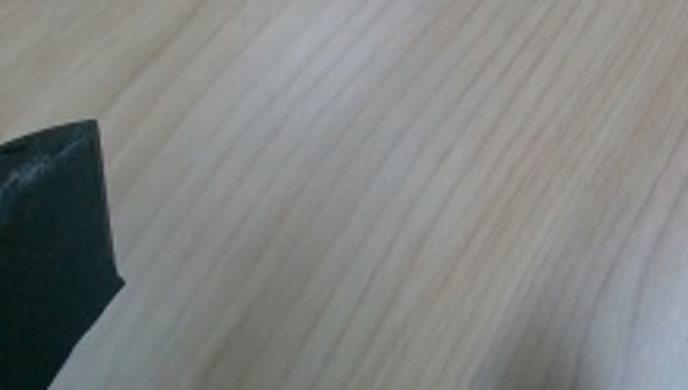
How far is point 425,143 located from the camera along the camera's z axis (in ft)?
0.473

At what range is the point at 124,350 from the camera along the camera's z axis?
0.413 ft

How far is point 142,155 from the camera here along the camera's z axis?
0.465 ft

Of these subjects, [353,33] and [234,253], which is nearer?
[234,253]

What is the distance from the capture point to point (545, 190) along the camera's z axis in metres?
0.140

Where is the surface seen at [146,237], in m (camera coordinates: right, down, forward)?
(-0.038, 0.008, 0.134)

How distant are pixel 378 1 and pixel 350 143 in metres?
0.039

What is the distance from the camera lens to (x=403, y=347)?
12.7 centimetres

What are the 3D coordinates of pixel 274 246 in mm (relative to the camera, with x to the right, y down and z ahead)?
(-13, 10, 134)

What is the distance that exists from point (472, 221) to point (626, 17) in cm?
6.9

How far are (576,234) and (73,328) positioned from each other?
0.095 m

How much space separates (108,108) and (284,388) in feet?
0.227

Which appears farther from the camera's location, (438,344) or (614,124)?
(614,124)

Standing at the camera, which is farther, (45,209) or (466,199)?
(466,199)

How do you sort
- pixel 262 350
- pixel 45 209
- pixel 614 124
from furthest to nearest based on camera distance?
pixel 614 124 → pixel 262 350 → pixel 45 209

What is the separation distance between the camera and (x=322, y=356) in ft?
0.413

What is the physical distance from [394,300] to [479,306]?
1.6 centimetres

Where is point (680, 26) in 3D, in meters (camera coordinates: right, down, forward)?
(0.082, -0.041, 0.159)

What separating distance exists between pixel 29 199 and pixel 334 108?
8.3 cm

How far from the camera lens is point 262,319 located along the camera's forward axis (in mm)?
128

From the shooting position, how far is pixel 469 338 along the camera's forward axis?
0.128 m

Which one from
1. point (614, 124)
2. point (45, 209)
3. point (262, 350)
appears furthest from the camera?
point (614, 124)

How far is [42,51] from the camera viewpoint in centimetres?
15.1
